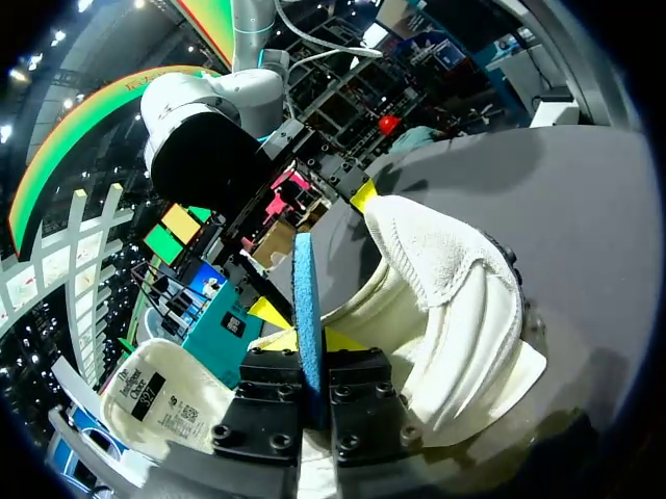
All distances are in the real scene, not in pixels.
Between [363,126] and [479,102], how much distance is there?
6.642 feet

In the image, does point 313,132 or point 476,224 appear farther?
point 476,224

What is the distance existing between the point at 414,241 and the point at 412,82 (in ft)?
9.313

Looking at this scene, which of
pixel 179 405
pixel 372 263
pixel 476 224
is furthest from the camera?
pixel 372 263

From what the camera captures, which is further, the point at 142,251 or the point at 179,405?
the point at 142,251

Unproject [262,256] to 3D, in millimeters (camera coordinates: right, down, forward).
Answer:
(-924, 109, 3162)

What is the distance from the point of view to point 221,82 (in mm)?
210

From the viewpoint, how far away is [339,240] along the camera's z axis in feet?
1.641

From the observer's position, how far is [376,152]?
2183mm

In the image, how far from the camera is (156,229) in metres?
5.486

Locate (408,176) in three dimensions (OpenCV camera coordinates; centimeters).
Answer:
(17.3, -15.2, 42.0)

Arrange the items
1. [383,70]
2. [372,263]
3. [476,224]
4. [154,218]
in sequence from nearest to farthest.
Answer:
[476,224]
[372,263]
[383,70]
[154,218]

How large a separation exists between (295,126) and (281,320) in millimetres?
136

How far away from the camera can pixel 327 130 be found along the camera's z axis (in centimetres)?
206.4

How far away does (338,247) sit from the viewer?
1.546ft

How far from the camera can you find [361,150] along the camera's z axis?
2167 millimetres

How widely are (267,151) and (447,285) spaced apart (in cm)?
13.9

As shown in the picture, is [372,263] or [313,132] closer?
[313,132]

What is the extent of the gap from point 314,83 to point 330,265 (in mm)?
2427

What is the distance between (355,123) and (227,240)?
2362mm

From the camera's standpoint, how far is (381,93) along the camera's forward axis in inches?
78.28

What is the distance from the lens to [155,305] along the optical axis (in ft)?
6.317

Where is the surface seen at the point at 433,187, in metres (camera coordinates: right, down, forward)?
(0.167, -0.095, 0.304)
